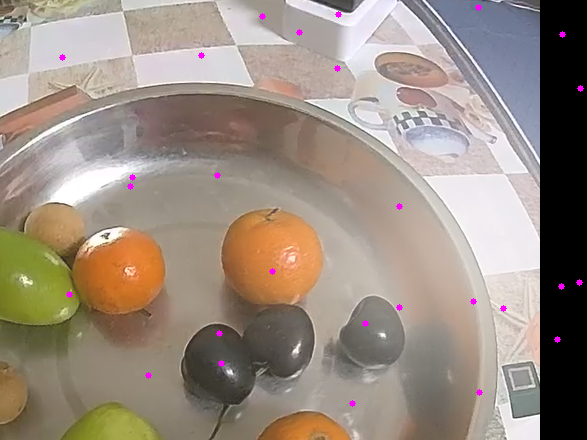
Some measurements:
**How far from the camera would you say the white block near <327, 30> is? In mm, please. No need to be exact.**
318 mm.

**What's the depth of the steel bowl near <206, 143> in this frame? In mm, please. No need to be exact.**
254 mm.

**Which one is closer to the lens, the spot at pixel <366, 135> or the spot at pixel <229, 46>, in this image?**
The spot at pixel <366, 135>.

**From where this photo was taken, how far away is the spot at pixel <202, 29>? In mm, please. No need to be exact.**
339 mm.

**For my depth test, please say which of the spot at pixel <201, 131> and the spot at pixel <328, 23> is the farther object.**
The spot at pixel <328, 23>.

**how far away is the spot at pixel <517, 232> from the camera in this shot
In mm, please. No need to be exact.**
263 mm.

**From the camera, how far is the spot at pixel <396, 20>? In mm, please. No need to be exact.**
376 mm.

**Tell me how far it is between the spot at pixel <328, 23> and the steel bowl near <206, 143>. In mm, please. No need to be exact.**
129 mm.

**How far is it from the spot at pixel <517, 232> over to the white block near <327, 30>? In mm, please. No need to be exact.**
164 mm.

